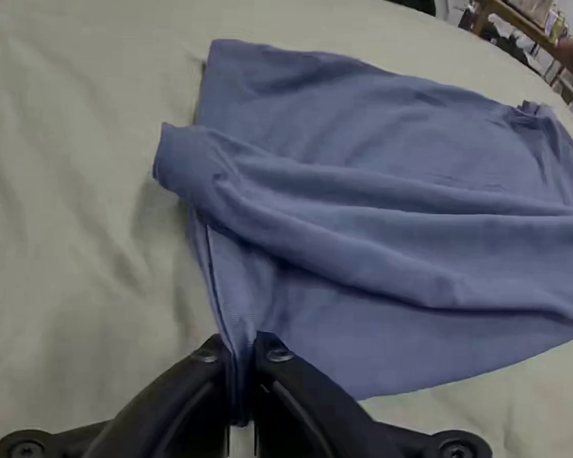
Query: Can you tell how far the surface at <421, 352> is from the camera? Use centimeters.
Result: It's about 14.5cm away.
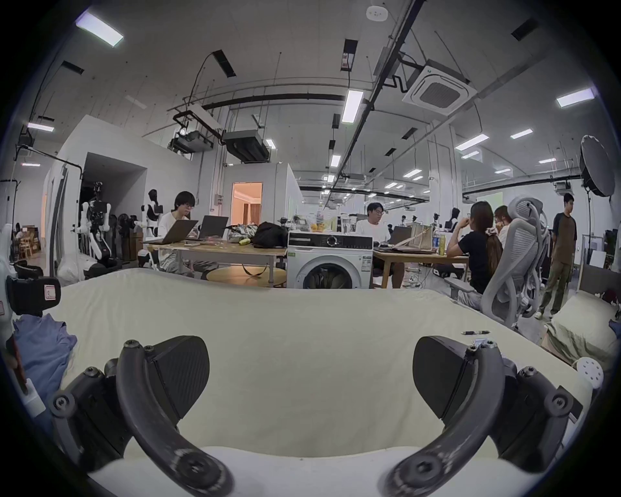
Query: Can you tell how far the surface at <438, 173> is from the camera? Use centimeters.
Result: It's about 503.1cm away.
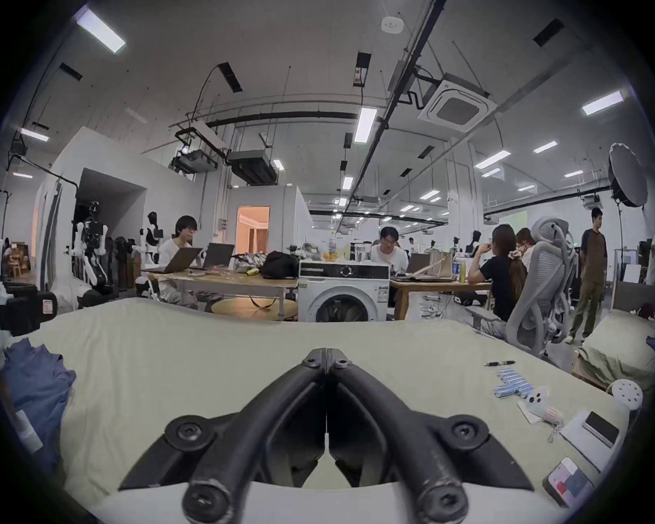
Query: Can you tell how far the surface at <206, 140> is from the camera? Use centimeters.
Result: It's about 358.2cm away.
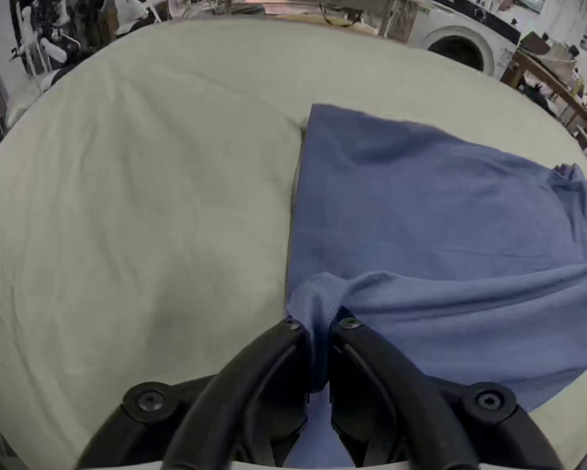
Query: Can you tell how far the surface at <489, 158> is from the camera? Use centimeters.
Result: It's about 19.9cm away.
